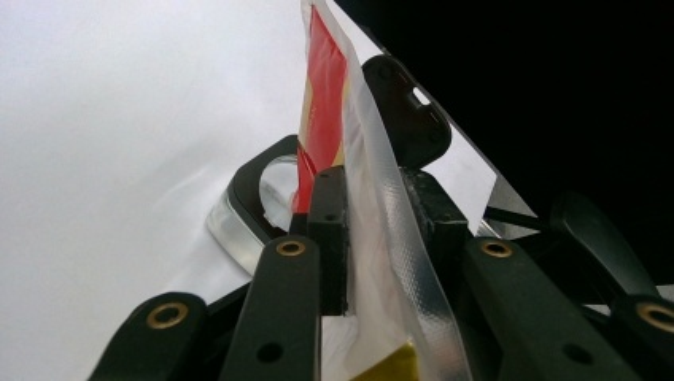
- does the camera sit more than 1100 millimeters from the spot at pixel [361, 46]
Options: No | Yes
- No
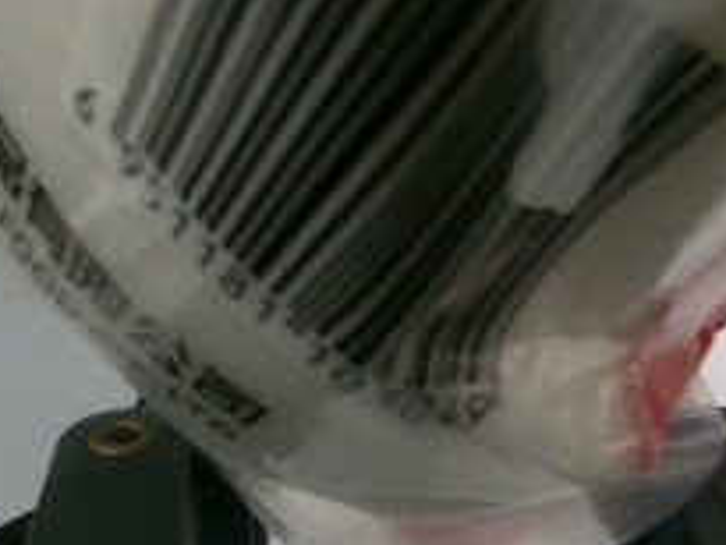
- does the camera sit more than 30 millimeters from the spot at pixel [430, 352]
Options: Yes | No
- Yes
